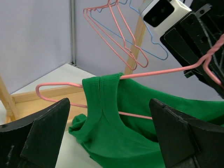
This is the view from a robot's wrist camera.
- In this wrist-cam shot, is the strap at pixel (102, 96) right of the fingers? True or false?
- false
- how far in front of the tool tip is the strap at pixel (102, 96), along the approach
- Around 2.6 centimeters to go.
